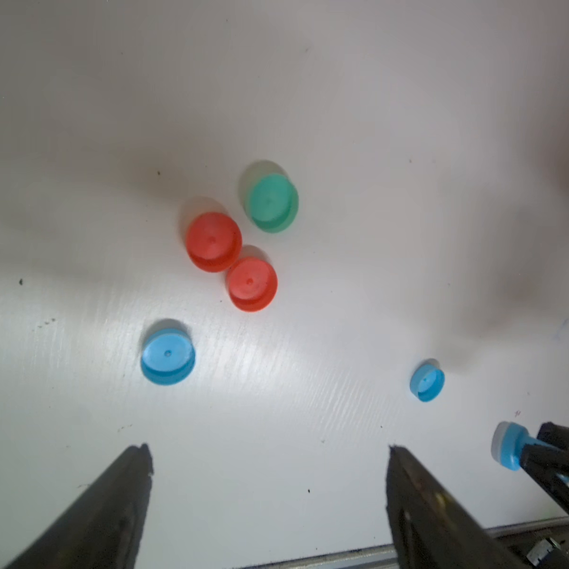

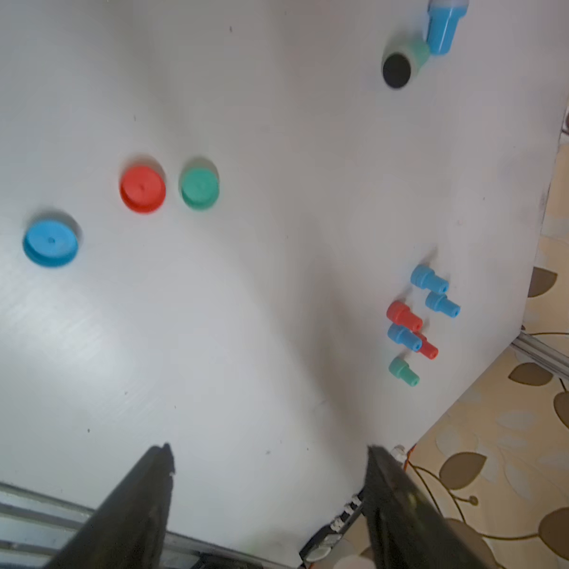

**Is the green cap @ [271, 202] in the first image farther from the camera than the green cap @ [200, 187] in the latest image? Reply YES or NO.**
NO

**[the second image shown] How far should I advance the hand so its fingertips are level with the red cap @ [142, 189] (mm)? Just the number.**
137

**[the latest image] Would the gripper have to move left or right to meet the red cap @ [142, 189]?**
left

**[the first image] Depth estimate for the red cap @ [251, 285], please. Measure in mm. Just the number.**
166

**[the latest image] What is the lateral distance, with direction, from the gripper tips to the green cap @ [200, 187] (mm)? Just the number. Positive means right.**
-45

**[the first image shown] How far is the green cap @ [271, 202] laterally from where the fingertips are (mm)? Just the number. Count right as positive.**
2

